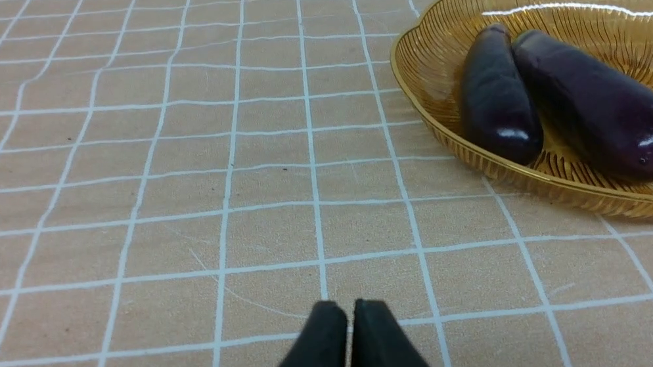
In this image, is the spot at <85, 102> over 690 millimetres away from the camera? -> no
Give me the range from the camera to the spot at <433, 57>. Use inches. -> approximately 15.9 inches
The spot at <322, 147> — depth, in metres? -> approximately 0.357 metres
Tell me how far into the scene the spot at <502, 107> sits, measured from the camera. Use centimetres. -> approximately 31.6 centimetres
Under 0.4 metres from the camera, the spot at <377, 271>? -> yes
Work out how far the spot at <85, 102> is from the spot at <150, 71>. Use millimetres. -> approximately 53 millimetres
